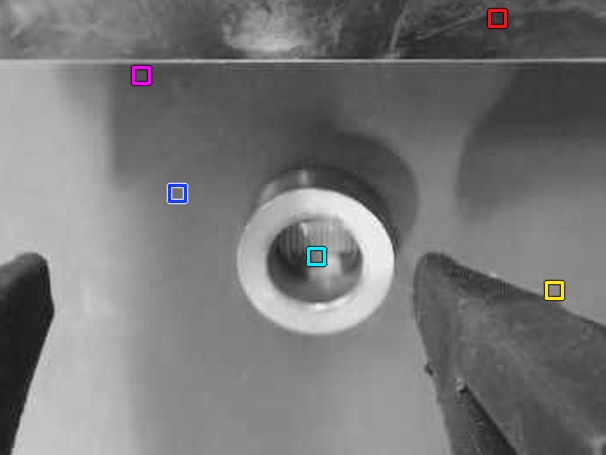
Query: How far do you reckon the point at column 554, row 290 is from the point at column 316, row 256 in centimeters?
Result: 4.0 cm
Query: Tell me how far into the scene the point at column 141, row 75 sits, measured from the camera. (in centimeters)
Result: 17.9 cm
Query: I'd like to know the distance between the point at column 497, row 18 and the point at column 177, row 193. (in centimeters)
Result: 6.3 cm
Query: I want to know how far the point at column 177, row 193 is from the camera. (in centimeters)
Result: 18.6 cm
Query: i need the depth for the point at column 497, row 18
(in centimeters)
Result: 14.7 cm
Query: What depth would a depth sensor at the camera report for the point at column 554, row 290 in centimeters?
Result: 18.9 cm
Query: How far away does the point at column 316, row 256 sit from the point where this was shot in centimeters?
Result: 18.8 cm
